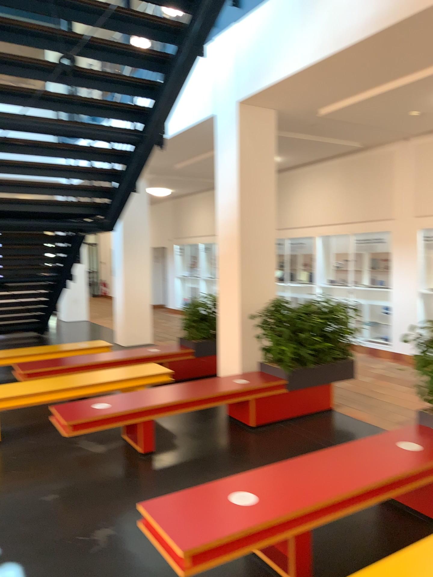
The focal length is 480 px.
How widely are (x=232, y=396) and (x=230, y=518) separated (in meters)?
2.20

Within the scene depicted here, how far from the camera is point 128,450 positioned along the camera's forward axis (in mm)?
4297

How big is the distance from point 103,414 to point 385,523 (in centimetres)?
231

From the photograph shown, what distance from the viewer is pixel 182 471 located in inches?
152

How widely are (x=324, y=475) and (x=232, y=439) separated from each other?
76.0 inches

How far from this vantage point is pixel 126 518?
3180 mm

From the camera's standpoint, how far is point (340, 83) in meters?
4.64

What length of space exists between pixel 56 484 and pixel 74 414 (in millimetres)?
594

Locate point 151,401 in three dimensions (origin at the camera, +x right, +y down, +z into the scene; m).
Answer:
(-0.59, 1.08, 4.36)

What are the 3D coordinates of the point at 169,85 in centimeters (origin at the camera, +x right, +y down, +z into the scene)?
(-46, -194, 474)

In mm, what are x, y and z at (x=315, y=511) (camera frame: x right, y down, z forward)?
(519, 1191, 2492)

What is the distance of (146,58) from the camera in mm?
4566

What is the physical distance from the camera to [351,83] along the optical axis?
4625mm

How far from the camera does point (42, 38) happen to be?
4066 millimetres

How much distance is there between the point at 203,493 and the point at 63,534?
1.07 metres

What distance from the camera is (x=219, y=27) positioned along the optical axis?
4.35 m

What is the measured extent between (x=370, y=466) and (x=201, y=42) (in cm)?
378

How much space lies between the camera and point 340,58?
14.4 feet
